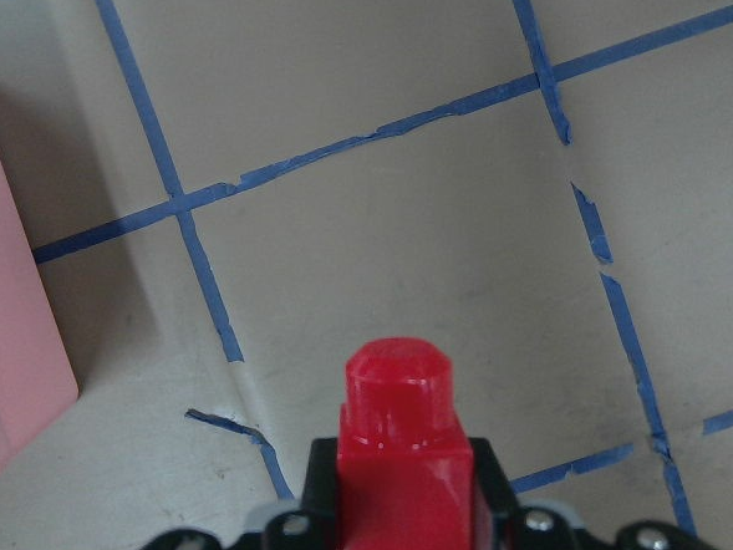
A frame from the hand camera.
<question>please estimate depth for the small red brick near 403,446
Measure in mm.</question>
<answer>133 millimeters</answer>
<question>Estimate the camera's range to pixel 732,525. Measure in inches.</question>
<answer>14.8 inches</answer>
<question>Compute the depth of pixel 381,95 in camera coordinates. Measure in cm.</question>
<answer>34.5 centimeters</answer>
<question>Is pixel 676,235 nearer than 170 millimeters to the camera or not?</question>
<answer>no</answer>
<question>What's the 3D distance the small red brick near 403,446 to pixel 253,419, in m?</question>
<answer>0.257 meters</answer>
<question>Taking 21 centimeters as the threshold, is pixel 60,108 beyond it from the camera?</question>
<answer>yes</answer>
